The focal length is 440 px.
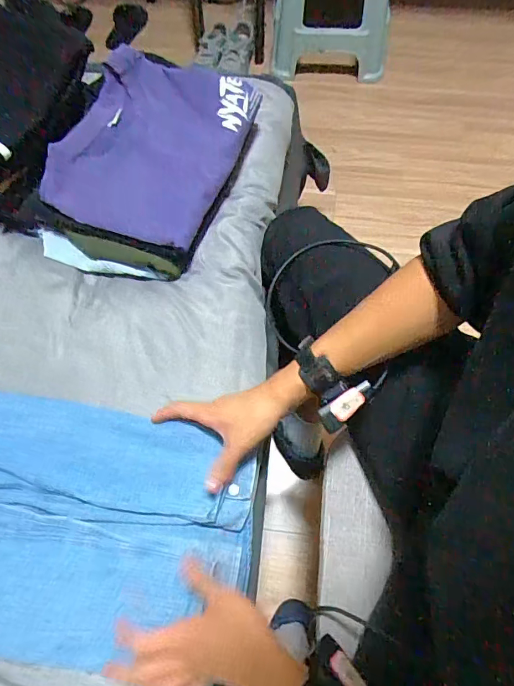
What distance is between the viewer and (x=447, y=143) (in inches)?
63.05

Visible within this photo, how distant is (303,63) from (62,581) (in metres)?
1.94

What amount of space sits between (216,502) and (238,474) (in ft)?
0.14

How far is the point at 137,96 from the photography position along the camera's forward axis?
681mm

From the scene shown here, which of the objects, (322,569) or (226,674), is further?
(322,569)

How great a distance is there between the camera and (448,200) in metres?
1.50

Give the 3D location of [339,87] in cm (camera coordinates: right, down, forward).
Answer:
(33.1, -102.6, 176.1)

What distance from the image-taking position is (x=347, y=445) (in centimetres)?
61.2

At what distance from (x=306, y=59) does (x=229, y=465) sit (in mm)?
1793

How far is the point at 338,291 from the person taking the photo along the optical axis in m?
0.62

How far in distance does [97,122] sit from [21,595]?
0.64 meters

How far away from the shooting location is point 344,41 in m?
1.66

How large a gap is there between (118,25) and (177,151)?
5.844 feet

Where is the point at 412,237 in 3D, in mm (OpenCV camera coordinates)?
(492, -333, 1382)

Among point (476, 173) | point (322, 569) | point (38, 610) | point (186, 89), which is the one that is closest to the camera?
point (38, 610)

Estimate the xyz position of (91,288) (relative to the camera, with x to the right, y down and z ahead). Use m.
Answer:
(-0.250, -0.082, 0.661)

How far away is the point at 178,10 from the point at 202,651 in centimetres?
239.5

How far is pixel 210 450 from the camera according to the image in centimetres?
53.1

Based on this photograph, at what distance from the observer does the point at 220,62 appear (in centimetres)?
178.2

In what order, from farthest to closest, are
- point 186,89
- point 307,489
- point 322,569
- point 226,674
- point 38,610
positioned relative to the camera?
1. point 307,489
2. point 186,89
3. point 322,569
4. point 38,610
5. point 226,674

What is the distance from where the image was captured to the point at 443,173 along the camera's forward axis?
1.55 metres

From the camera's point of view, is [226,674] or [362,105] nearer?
[226,674]

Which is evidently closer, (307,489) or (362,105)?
(307,489)
